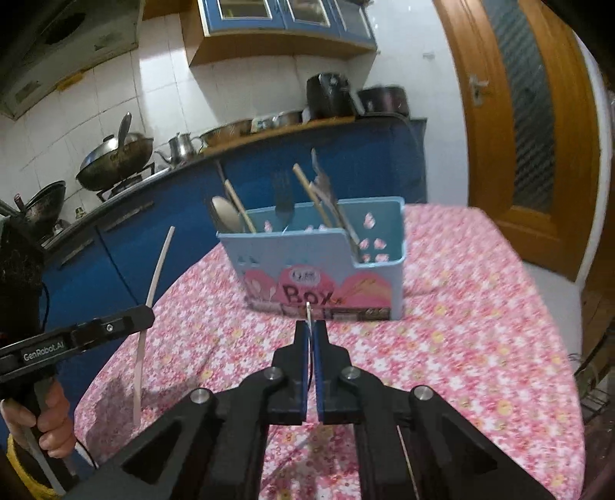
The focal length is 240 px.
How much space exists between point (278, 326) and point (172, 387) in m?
0.141

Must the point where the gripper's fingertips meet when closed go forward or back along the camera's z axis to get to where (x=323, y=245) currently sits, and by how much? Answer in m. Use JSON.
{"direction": "forward", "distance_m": 0.069}

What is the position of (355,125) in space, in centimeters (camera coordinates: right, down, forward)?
(19.4, -57.9, 82.5)

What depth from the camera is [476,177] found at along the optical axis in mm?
1010

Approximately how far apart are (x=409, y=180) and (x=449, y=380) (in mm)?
1265

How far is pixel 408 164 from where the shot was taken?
1.131m

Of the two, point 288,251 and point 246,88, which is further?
point 246,88

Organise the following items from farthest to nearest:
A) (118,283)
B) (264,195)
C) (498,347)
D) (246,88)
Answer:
1. (246,88)
2. (264,195)
3. (118,283)
4. (498,347)

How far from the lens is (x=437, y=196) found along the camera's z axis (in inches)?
52.25

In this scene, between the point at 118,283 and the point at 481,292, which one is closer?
the point at 481,292

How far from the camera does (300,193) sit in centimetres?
78.2

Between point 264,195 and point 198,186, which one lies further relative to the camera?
point 264,195

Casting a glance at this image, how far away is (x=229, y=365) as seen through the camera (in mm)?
219

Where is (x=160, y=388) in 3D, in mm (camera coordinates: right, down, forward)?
(-164, 134, 200)

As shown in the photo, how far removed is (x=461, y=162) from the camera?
1.081 metres

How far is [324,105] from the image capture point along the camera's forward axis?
957mm

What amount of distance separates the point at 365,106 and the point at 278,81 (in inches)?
20.34

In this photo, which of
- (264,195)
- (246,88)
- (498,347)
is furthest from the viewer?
(246,88)

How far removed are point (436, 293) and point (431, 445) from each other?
0.237 m

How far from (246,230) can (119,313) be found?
18.3 cm

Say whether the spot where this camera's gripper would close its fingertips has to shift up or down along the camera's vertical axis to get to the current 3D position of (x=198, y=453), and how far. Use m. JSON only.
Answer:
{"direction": "down", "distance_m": 0.016}

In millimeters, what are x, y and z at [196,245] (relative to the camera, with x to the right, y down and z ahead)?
(-315, -64, 611)

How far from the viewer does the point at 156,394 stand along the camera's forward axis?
193mm

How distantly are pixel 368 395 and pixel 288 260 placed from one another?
0.543 ft

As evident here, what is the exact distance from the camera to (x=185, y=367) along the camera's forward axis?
0.740 ft

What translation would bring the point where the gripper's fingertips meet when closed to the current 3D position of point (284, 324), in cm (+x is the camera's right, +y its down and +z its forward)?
(-2.8, 2.7, 12.8)

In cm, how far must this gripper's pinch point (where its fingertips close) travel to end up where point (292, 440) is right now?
9.8
